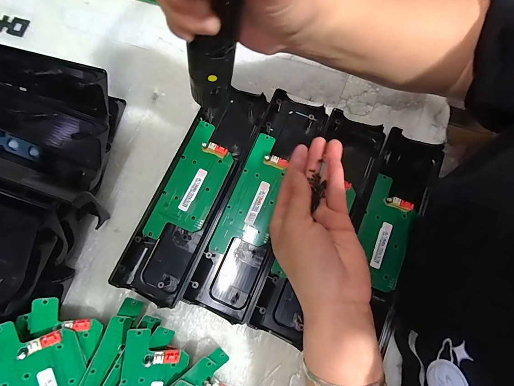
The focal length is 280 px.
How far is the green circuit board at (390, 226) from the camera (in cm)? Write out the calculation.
Opposite edges: (379, 174), (388, 292)
True span: about 12.5 cm
Span in pixels = sqrt((388 - 379)^2 + (292 - 174)^2) = 118 px
Depth = focal length * true span / span in pixels = 280 * 12.5 / 118 = 29.7 cm
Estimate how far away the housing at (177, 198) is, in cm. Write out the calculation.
Opposite edges: (242, 92), (141, 296)
True span: about 24.9 cm
Span in pixels = sqrt((242 - 141)^2 + (296 - 92)^2) = 228 px
Depth = focal length * true span / span in pixels = 280 * 24.9 / 228 = 30.6 cm
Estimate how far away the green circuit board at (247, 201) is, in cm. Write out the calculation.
Opposite edges: (272, 136), (220, 254)
True span: about 13.9 cm
Span in pixels = sqrt((272 - 220)^2 + (254 - 136)^2) = 129 px
Depth = focal length * true span / span in pixels = 280 * 13.9 / 129 = 30.2 cm
